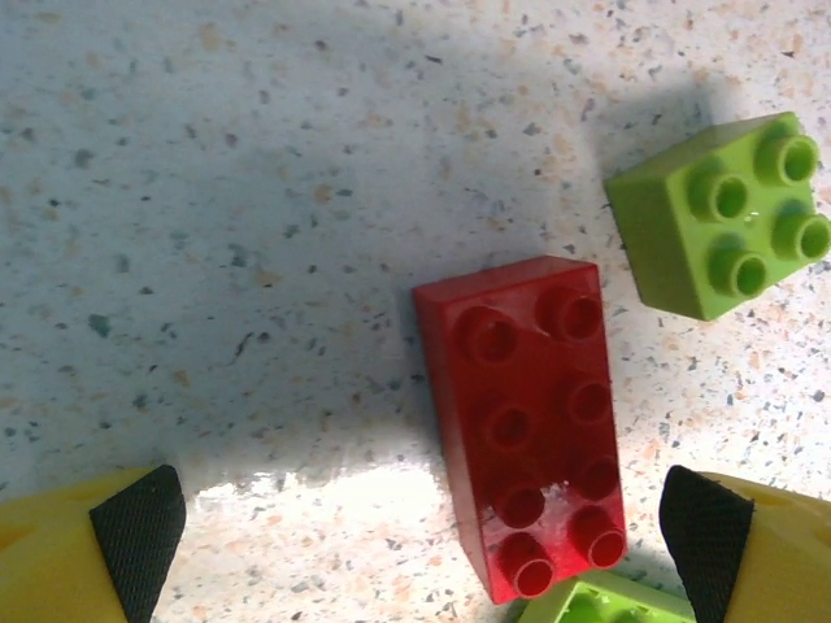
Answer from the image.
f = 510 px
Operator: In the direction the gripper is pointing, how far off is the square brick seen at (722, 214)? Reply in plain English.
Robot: Measured along the approach axis, the fingertips are short of the square brick seen at (722, 214) by 2.6 centimetres.
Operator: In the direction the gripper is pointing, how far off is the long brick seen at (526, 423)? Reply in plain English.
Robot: Measured along the approach axis, the fingertips are short of the long brick seen at (526, 423) by 0.5 centimetres.
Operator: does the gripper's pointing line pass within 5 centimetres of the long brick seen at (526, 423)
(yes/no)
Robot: Yes
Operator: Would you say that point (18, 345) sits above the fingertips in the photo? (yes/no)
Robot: Yes.
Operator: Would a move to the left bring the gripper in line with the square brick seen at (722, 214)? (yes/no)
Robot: No
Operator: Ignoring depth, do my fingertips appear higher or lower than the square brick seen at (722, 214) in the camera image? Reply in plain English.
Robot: In the camera image, the fingertips appear lower than the square brick seen at (722, 214).
